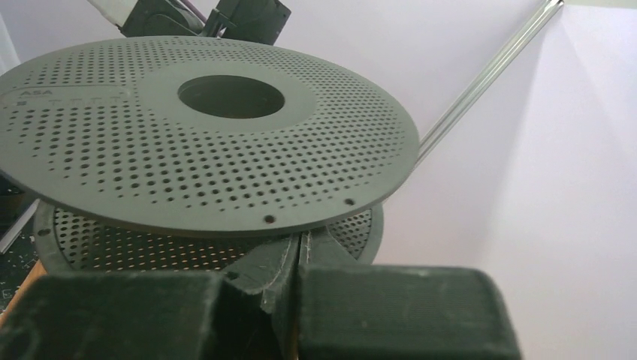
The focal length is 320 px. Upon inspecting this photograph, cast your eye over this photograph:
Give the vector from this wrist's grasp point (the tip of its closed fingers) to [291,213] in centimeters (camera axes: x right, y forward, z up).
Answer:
(-0.2, -4.5, 0.7)

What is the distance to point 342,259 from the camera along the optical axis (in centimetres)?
8.5

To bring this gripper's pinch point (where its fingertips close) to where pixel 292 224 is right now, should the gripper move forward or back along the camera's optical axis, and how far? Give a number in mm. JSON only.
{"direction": "back", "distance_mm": 49}

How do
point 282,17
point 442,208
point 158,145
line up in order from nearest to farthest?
point 158,145, point 282,17, point 442,208

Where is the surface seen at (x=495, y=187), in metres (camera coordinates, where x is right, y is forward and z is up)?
(0.417, 0.742, -0.021)

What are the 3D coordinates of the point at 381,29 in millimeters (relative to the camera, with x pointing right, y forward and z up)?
(155, 752, 349)

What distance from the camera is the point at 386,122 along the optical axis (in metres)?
0.17

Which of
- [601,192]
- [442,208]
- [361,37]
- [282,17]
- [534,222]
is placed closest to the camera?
[282,17]

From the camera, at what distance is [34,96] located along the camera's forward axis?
13.2cm

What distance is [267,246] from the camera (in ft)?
0.32

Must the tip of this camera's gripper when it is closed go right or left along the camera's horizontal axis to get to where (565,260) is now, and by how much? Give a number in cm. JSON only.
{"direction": "right", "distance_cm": 45.9}

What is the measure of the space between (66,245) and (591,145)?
82.2 centimetres

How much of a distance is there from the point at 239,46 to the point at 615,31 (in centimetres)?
86.9

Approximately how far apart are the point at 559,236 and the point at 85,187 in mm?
740

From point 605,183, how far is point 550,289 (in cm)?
21.9

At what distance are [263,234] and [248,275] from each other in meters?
0.03

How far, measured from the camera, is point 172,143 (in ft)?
0.40

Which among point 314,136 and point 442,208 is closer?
point 314,136

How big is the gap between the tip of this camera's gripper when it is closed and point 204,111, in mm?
93

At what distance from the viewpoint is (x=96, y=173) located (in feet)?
0.34

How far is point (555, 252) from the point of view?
0.60 metres

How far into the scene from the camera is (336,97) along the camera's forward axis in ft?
0.60

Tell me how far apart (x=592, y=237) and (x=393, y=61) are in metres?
0.55

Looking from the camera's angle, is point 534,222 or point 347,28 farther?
point 347,28

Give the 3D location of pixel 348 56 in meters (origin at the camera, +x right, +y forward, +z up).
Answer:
(0.078, 0.763, 0.289)

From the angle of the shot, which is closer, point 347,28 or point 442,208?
point 347,28

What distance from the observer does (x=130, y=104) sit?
0.458 feet
